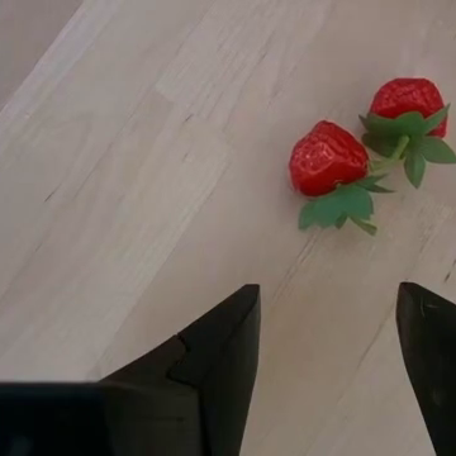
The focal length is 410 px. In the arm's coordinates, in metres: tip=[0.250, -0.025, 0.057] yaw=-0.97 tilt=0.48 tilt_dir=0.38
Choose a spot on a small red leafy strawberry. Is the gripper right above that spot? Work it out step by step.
Small red leafy strawberry: at (405, 119)
Spot straight below the gripper: (288, 297)
Gap right in the image ≈ 0.040 m
Gap up in the image ≈ 0.066 m
Image right, in the arm's axes = (cos(yaw), sin(yaw)) = (cos(-0.97), sin(-0.97)) = (0.565, -0.825)
Image up, in the arm's axes = (-sin(yaw), cos(yaw)) = (0.825, 0.565)
Move = gap right · image right + gap up · image up = 0.040 · (0.565, -0.825) + 0.066 · (0.825, 0.565) = (0.077, 0.004) m
New position = tip + move = (0.250, -0.025) + (0.077, 0.004) = (0.327, -0.021) m
Length of the move = √(0.077² + 0.004²) = 0.077 m
Lined up (within 0.02 m)? 0.077 ≥ 0.02, so no
